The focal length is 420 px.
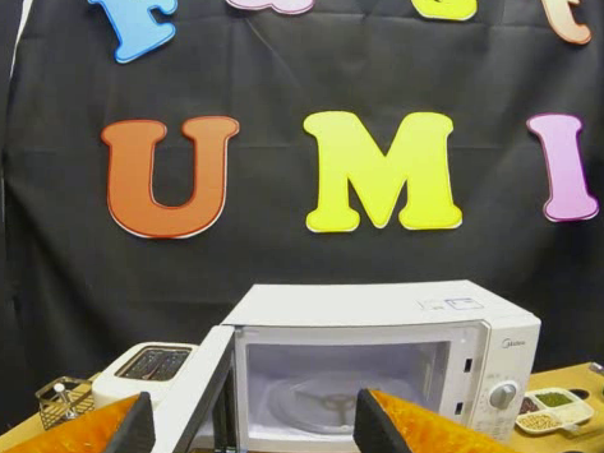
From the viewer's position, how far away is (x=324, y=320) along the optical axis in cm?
46.4

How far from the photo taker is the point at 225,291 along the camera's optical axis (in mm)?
807

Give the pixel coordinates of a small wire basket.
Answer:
(65,396)

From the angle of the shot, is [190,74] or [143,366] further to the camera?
[190,74]

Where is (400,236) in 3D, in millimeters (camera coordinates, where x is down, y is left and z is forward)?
(24, -203, 822)

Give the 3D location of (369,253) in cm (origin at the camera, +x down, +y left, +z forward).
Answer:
(6.2, -13.9, 82.1)

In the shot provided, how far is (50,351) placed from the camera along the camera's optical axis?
781 millimetres

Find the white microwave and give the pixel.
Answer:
[385, 351]

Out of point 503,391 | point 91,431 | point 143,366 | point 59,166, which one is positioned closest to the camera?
point 91,431

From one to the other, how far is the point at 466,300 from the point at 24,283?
2.952ft

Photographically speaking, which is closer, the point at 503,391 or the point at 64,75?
the point at 503,391

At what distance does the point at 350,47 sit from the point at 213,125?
371 mm

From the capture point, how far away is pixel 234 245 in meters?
0.814

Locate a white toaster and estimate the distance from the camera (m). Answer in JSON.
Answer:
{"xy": [142, 368], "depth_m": 0.470}

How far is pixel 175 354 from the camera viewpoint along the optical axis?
0.537 metres

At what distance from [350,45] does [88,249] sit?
0.776 m

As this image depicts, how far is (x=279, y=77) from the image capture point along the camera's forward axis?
83.7 cm

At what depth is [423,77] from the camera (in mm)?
835

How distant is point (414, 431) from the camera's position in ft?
0.367

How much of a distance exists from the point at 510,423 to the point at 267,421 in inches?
13.18
